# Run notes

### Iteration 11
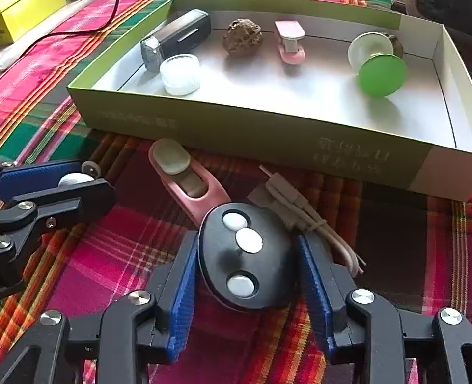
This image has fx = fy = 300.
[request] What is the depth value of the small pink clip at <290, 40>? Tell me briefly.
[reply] 190mm from the camera.
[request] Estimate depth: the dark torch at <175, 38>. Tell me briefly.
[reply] 204mm, roughly.
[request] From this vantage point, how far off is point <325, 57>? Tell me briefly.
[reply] Roughly 205mm from the viewpoint.
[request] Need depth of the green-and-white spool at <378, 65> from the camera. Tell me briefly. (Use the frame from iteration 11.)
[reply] The depth is 155mm.
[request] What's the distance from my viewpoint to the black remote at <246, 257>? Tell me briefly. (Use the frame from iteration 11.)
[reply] Maybe 111mm.

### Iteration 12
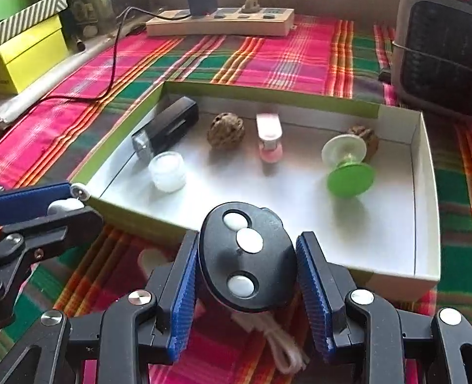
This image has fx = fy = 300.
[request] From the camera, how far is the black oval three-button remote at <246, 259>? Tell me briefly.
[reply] The black oval three-button remote at <246, 259> sits about 111mm away.
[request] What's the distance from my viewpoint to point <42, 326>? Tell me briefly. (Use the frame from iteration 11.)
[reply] It's 65mm away.
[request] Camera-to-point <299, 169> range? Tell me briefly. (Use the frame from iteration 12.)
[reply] About 227mm from the camera.
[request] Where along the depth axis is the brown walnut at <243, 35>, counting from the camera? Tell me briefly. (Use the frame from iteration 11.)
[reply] Depth: 197mm.
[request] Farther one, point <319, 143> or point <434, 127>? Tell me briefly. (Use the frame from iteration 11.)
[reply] My answer is point <434, 127>.
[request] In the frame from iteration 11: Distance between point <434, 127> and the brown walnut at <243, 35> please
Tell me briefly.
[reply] Best guess: 146mm.
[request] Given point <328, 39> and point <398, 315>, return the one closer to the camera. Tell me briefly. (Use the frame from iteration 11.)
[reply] Point <398, 315> is the nearer one.
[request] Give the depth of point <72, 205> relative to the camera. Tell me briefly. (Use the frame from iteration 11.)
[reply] Estimated at 118mm.
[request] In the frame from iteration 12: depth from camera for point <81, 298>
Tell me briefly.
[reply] That's 177mm.
